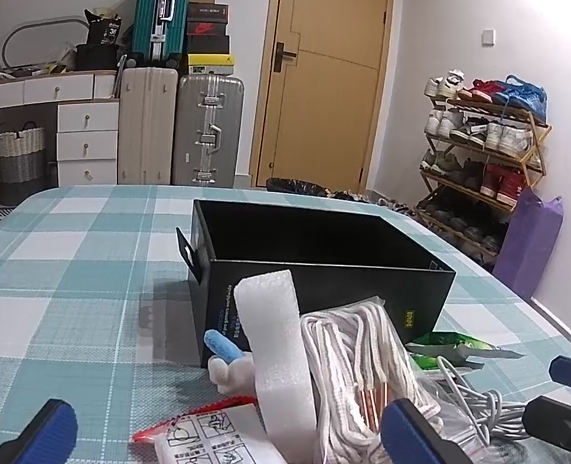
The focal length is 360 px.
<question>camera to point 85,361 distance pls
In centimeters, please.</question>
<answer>18.9</answer>
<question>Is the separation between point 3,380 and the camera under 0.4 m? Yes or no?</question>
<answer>yes</answer>
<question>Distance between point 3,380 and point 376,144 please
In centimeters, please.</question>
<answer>283.9</answer>
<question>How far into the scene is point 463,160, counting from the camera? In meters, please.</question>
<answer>1.776</answer>
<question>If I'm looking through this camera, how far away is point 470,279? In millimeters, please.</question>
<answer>461</answer>
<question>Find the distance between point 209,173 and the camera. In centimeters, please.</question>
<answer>195.8</answer>
